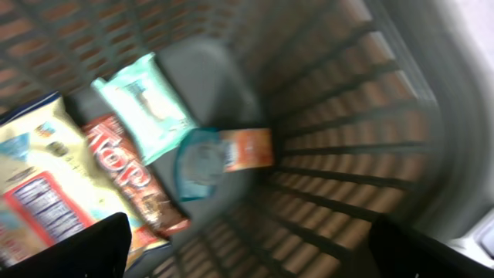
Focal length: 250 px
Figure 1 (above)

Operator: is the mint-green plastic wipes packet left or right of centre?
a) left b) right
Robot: a)
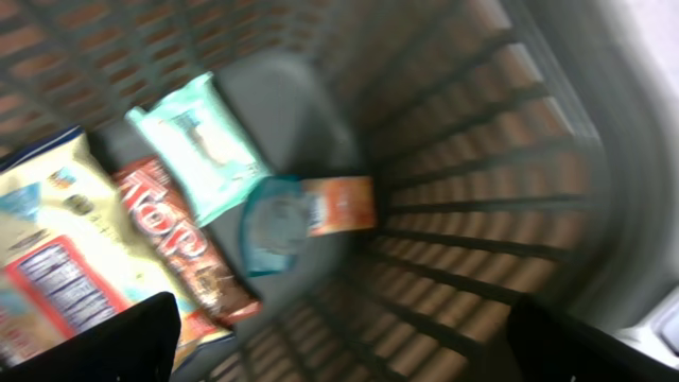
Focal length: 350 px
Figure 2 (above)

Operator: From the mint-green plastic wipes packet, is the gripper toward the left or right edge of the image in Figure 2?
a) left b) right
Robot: b)
